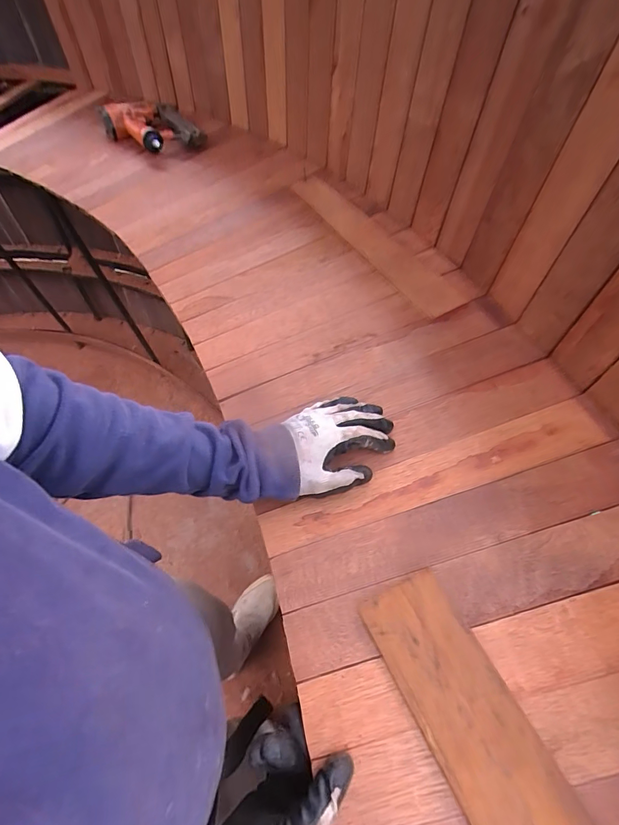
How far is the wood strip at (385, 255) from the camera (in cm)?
66.0
